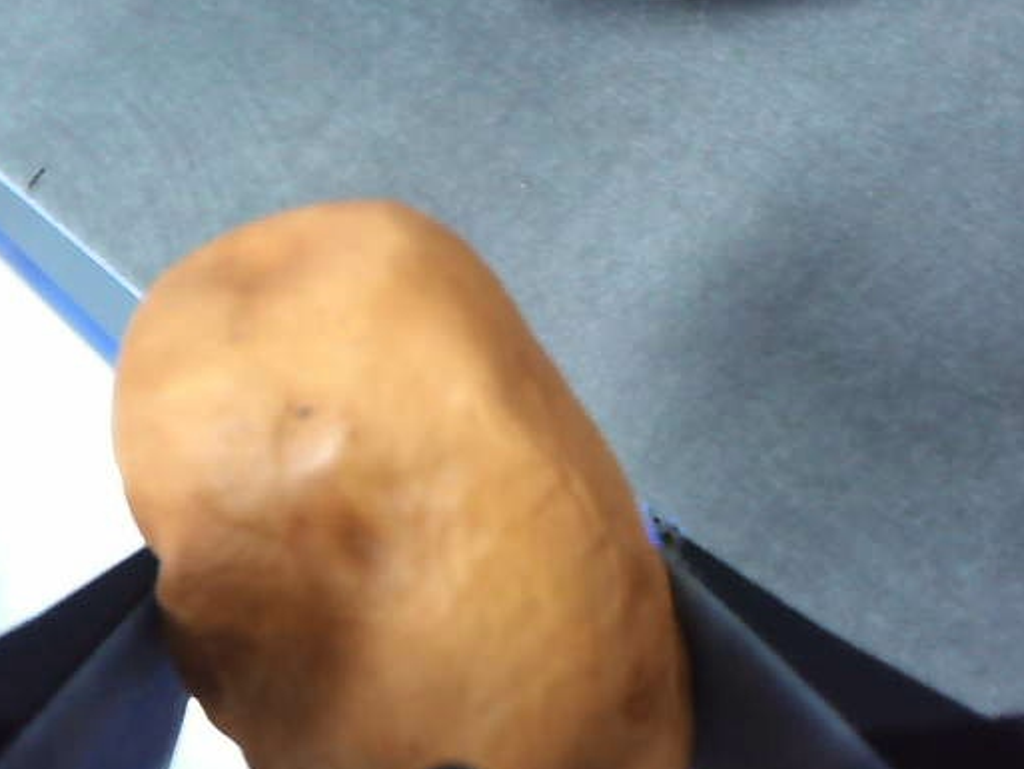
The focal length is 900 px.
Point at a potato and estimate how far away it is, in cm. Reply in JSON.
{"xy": [396, 528], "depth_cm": 8.4}
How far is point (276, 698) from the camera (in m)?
0.09
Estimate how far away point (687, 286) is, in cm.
26.6
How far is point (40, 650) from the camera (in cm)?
8.8
